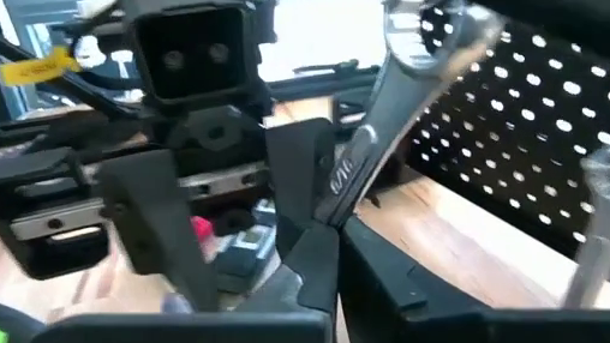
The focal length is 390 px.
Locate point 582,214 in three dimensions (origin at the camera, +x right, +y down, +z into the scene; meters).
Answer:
(0.187, 0.029, 0.262)

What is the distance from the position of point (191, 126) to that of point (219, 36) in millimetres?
40

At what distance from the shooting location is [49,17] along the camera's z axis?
212.6 cm

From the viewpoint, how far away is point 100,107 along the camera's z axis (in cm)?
60.1

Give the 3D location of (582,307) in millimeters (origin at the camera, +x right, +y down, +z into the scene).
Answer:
(113, 55, 159)

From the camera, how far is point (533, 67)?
0.259 metres

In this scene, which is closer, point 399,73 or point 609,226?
point 399,73

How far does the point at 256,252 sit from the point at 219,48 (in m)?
0.195

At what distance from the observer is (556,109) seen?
0.255m

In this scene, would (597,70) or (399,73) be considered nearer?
(399,73)

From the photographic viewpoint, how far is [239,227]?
198 mm

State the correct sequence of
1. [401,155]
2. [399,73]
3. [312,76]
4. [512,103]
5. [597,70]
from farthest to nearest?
[312,76] > [401,155] > [512,103] > [597,70] > [399,73]

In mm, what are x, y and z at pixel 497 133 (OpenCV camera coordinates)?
(149, -29, 302)

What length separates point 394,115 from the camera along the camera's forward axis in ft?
0.263

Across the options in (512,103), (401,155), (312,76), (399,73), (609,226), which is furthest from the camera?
(312,76)

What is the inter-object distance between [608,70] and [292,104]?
48.7 cm

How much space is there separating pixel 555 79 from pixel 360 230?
228mm

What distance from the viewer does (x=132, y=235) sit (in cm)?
15.2

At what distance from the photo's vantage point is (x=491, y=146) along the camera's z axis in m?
0.312

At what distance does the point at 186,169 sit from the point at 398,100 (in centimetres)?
11.7

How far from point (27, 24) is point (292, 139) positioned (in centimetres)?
263.0

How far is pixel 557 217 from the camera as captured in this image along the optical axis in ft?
0.916

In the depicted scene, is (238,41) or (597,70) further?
(597,70)
